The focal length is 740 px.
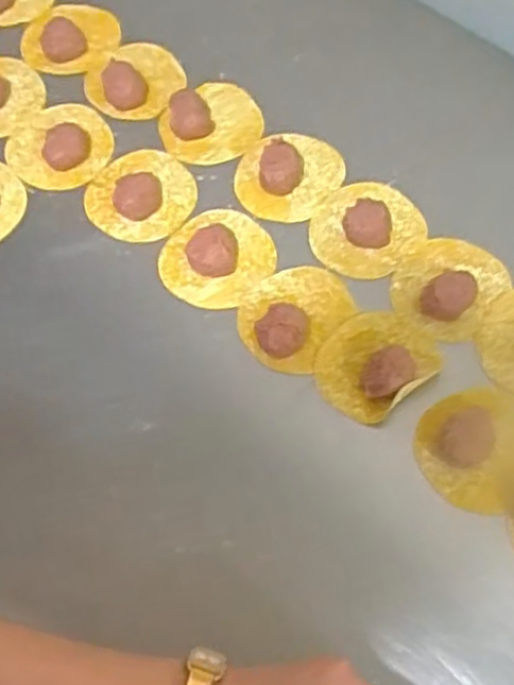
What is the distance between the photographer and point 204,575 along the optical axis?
456 millimetres

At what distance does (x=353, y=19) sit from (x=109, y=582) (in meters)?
0.486

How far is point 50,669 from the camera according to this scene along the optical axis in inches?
13.18

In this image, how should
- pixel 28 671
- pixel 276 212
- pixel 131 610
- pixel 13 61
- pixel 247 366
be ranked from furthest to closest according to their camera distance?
1. pixel 13 61
2. pixel 276 212
3. pixel 247 366
4. pixel 131 610
5. pixel 28 671

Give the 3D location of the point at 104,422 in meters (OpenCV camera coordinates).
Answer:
(-0.102, 0.055, 0.513)

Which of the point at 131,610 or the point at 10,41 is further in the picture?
the point at 10,41

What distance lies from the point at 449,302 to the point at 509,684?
247 mm

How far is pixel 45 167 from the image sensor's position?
0.618m

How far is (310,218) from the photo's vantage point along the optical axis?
571 millimetres

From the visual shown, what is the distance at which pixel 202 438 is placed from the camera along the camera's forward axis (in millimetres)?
500

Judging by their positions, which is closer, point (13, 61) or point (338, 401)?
point (338, 401)

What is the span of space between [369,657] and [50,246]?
1.232 ft

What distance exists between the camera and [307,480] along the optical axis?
47.5 centimetres

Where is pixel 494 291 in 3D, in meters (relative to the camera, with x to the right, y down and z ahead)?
(0.169, -0.036, 0.521)

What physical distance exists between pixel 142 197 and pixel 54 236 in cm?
7.6

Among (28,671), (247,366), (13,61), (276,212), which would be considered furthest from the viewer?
(13,61)

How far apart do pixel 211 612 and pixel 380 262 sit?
0.269 meters

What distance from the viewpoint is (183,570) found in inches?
18.09

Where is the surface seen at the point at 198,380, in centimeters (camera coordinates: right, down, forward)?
(-4.0, 2.7, 52.2)

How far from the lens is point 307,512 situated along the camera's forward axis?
1.529 feet

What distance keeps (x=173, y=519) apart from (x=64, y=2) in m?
0.484

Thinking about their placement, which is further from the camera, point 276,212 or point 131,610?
point 276,212

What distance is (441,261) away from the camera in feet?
1.750
